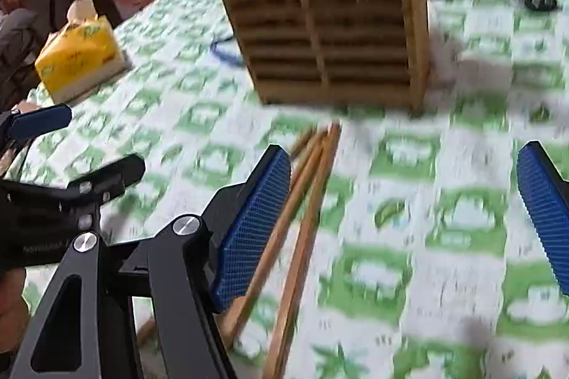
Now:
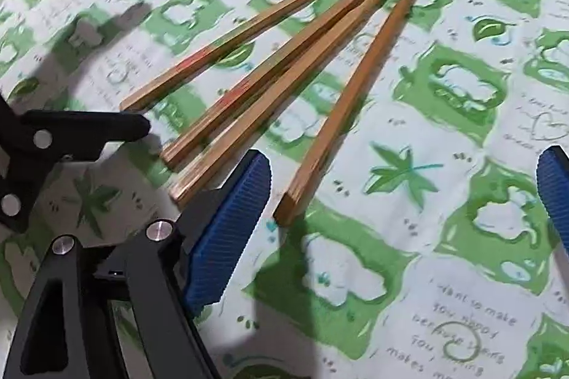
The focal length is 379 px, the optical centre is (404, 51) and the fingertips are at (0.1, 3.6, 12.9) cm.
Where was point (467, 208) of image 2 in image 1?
out of view
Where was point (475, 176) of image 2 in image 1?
[396, 354]
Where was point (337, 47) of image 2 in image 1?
[267, 269]
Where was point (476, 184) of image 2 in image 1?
[398, 359]
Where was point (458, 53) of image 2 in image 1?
[364, 246]
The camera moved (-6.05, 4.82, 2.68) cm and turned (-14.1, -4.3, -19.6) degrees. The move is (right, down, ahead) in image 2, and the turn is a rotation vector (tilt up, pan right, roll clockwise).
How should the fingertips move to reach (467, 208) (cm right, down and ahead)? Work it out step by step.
Match in image 1: out of view, so can't triangulate
Depth by eye ~ 12.9 cm
Right of the camera ~ 2.3 cm
Down from the camera ~ 5.7 cm
From the fingertips = (right, down, depth) - fingertips = (2.3, 5.7, 12.9) - (0.1, 3.6, 12.9) = (2.2, 2.1, 0.0) cm
Between the fingers? no
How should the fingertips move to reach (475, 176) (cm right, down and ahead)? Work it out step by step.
Match in image 1: (396, 354)
Lens distortion: too large to triangulate
Depth by eye ~ 13.9 cm
Right of the camera ~ 2.7 cm
Down from the camera ~ 4.8 cm
From the fingertips = (right, down, depth) - fingertips = (2.7, 4.8, 13.9) - (0.1, 3.6, 12.9) = (2.6, 1.2, 1.0) cm
Between the fingers? maybe
